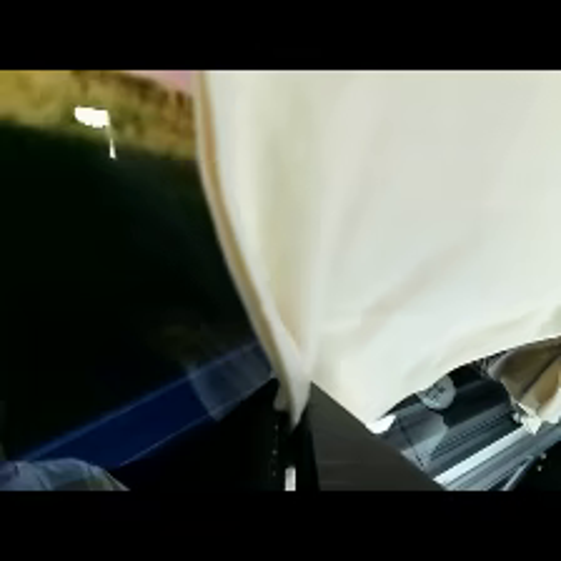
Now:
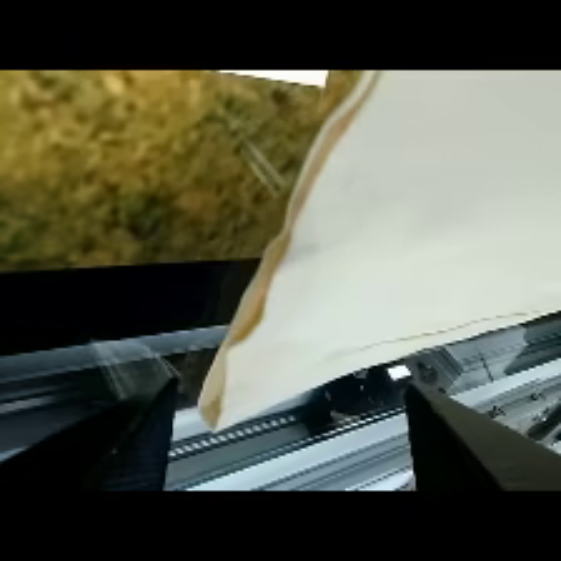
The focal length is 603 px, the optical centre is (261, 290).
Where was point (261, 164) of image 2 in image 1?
moved
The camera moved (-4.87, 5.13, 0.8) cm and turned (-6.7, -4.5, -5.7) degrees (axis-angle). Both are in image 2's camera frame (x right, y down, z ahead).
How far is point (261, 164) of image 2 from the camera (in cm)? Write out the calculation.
In image 1: it moved, so can't triangulate
Estimated depth ~ 17.6 cm
